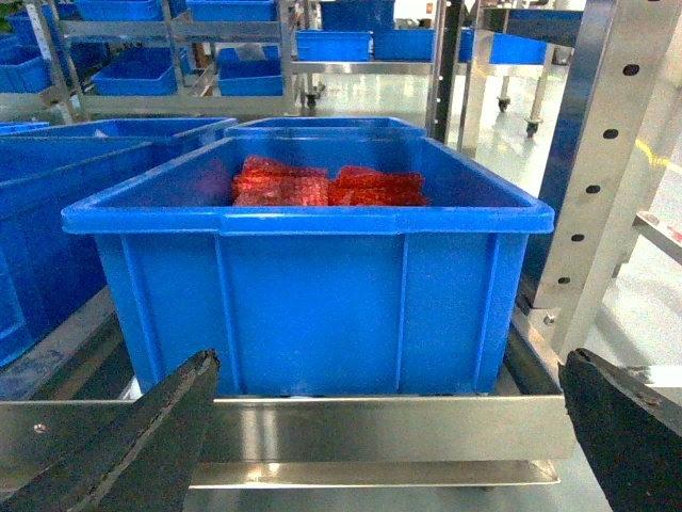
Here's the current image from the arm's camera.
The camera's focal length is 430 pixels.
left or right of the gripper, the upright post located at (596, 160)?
right
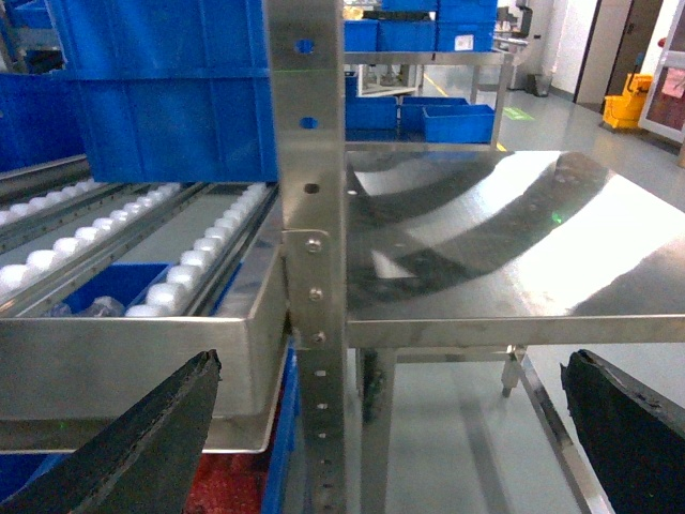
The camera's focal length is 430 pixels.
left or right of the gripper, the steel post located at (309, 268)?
left
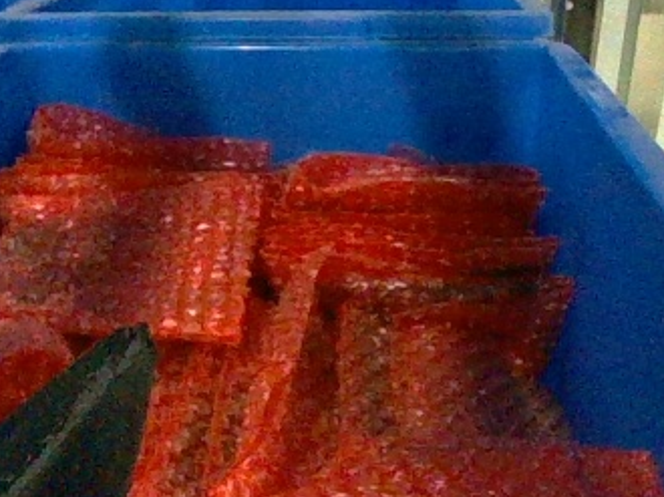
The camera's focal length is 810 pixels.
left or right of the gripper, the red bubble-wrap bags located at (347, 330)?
left
